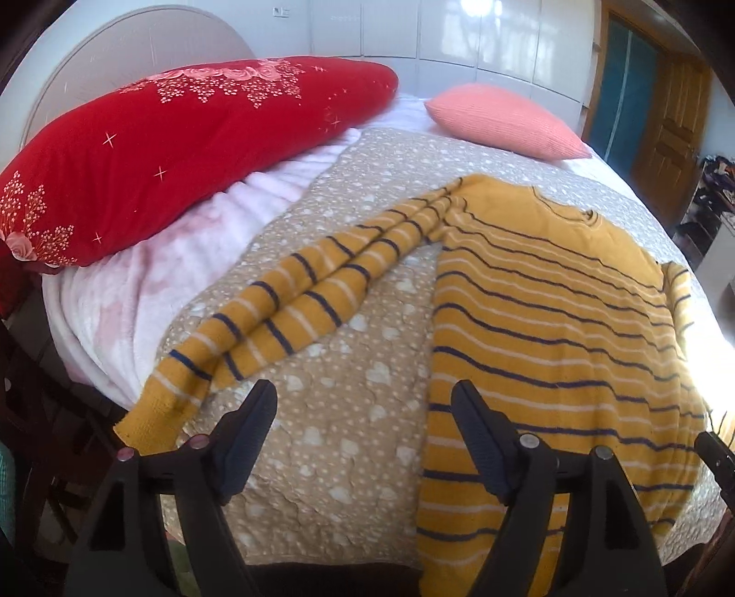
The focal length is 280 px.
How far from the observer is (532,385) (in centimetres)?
18.2

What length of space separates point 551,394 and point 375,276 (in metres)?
0.173

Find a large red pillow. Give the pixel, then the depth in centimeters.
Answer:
(175, 152), 27.3 centimeters

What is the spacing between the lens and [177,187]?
1.019ft

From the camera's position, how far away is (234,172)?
37.6 centimetres

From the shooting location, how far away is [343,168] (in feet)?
1.396

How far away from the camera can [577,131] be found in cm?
137.3

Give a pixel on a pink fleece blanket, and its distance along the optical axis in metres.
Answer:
(152, 285), 0.253 metres

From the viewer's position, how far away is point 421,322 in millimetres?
228

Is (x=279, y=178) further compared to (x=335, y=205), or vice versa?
(x=279, y=178)

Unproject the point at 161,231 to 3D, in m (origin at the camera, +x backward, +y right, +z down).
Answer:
(-0.347, -0.318, -0.120)

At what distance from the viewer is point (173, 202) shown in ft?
1.064

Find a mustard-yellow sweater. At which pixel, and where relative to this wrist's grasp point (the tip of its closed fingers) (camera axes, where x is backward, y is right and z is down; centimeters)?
[551, 312], offset (-9.4, 17.7, -3.0)

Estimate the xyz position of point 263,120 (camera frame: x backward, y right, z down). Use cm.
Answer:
(-34.9, -15.6, -29.3)

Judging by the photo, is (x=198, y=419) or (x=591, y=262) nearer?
(x=198, y=419)

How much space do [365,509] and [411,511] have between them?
0.032 meters

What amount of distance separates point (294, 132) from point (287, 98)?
0.067 m

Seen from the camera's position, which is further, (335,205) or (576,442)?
(335,205)

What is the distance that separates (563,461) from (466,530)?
11.0 cm

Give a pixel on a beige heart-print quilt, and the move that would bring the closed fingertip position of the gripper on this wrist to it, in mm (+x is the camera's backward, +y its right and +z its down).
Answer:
(349,441), offset (-36, -9, 51)

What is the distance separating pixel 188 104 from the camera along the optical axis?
247 mm

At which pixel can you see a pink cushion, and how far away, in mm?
(506,120), 476 mm
